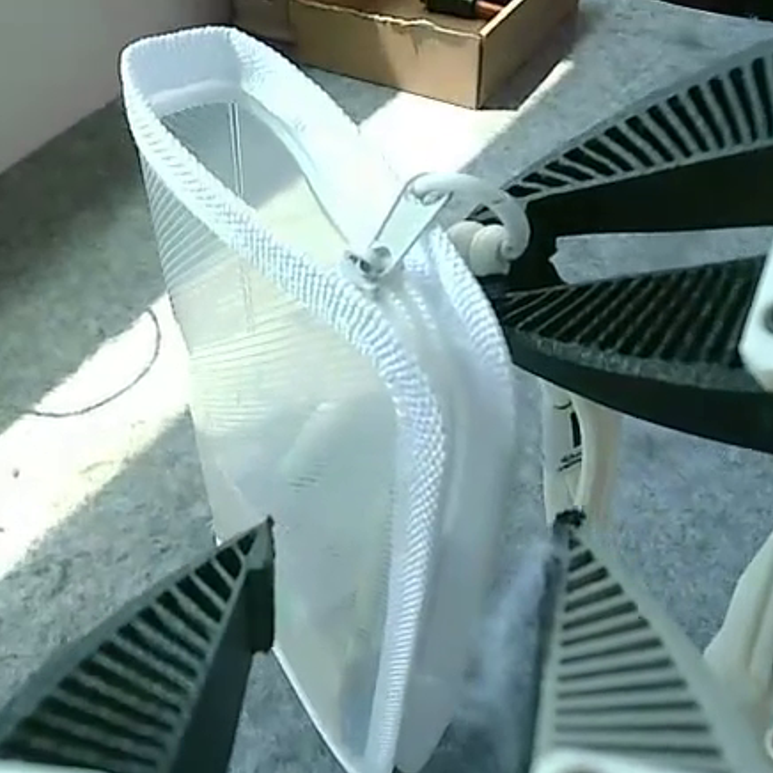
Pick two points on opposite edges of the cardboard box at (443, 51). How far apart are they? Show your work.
True size ~ 16.3 cm
Edge pixels: (293, 51), (536, 51)
Size in pixels = 536 - 293 = 243 px
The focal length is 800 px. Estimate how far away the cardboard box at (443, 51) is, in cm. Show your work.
Depth = focal length * true size / size in pixels = 800 * 16.3 / 243 = 53.7 cm
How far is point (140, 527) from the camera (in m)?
0.35
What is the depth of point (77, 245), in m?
0.48
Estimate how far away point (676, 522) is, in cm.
32.0
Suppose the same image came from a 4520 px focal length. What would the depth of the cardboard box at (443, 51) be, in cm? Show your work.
Depth = focal length * true size / size in pixels = 4520 * 16.3 / 243 = 303.2 cm
